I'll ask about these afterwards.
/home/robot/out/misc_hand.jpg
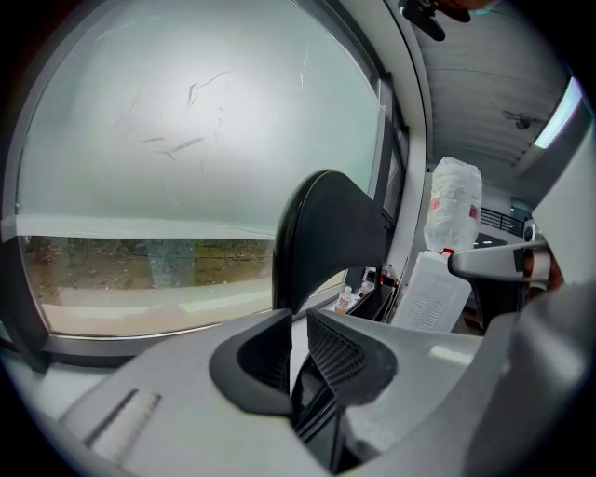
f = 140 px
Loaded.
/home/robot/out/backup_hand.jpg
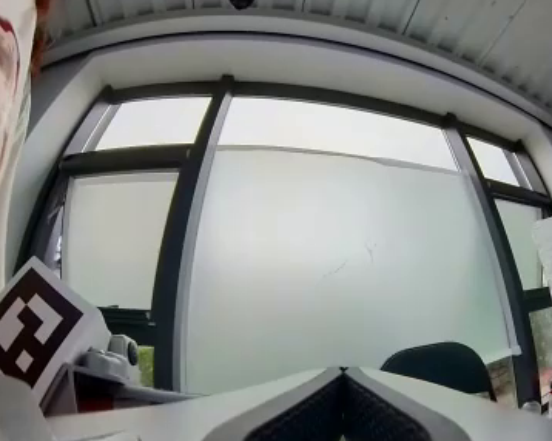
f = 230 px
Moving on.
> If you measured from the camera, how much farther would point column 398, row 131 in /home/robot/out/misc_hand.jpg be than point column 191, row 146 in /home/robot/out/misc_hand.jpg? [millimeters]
The gap is 1197mm.
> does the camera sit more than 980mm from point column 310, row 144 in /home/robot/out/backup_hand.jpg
Yes
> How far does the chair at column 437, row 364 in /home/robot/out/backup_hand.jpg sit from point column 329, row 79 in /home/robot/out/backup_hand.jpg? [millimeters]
~1688mm
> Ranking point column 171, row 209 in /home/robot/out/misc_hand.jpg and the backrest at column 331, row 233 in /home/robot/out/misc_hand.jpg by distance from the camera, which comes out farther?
Point column 171, row 209 in /home/robot/out/misc_hand.jpg, by depth.
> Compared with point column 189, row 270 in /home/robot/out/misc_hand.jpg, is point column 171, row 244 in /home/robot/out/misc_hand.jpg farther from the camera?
No
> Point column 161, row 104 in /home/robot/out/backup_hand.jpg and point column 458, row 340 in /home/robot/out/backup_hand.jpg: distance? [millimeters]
My estimate is 2236mm.
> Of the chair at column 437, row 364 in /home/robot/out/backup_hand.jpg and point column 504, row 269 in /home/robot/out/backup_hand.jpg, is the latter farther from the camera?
Yes
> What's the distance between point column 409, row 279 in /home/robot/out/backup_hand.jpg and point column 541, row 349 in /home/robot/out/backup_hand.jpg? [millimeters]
My estimate is 1051mm.
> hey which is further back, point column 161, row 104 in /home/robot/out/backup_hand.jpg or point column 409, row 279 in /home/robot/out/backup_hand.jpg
point column 161, row 104 in /home/robot/out/backup_hand.jpg
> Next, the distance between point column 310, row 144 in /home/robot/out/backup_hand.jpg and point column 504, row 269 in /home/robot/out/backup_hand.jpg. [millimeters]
I get 1324mm.
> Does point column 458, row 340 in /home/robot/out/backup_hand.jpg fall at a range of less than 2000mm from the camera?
Yes
